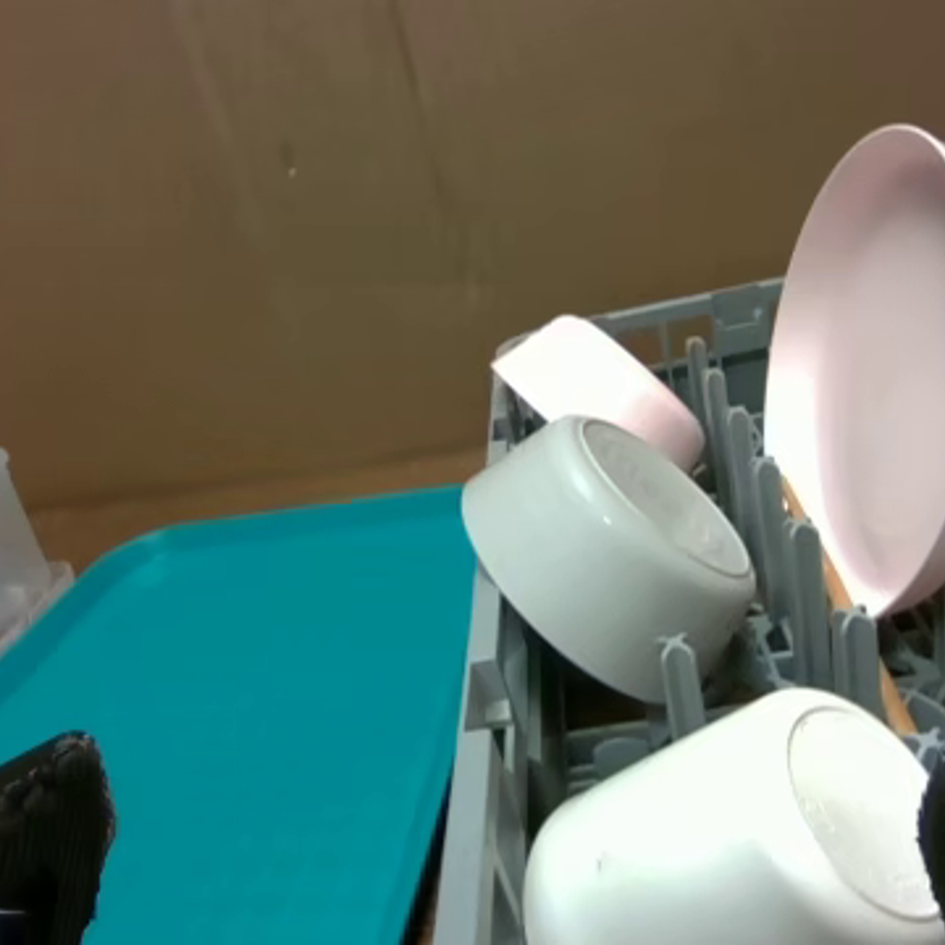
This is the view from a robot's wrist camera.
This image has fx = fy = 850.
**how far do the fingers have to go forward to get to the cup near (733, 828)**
Around 57 millimeters.

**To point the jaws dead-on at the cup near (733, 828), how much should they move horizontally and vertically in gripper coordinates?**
45 millimeters to the right and 69 millimeters down.

